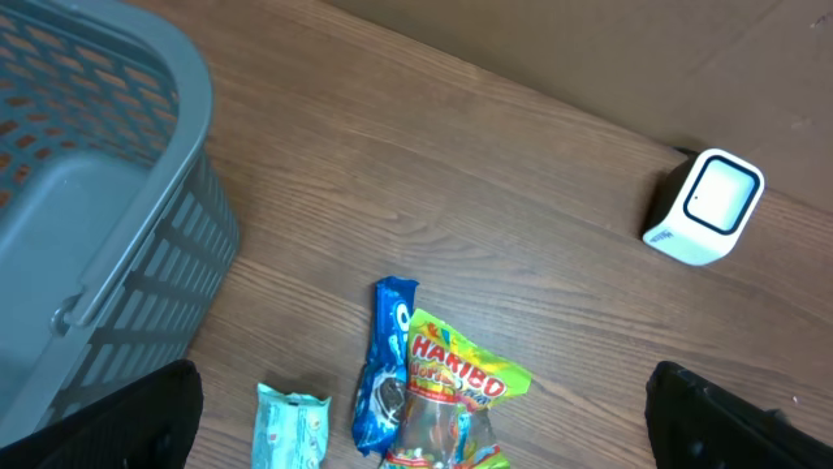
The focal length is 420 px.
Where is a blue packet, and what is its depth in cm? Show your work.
Location: (380, 399)
Edge pixels: (366, 363), (405, 370)
Size in pixels = sqrt((405 - 366)^2 + (370 - 363)^2) = 40 px
Actual size ≈ 4.5 cm
Depth = focal length * actual size / size in pixels = 420 * 4.5 / 40 = 47.2 cm
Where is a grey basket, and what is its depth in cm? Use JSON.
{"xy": [120, 236], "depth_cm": 21.9}
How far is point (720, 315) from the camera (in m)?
0.549
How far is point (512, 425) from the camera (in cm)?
48.0
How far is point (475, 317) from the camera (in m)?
0.508
